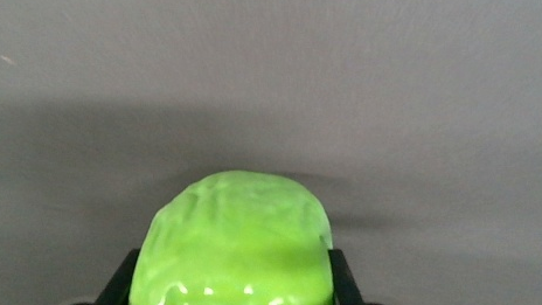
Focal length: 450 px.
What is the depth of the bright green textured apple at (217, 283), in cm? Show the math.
Real span ≈ 5.6 cm
Opposite edges: (131, 283), (333, 283)
Span in pixels = 333 - 131 = 202 px
Distance from the camera = focal length × real span / span in pixels = 450 × 5.6 / 202 = 12.5 cm
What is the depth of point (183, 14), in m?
0.178
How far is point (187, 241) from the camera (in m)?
0.126
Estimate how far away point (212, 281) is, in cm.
11.6
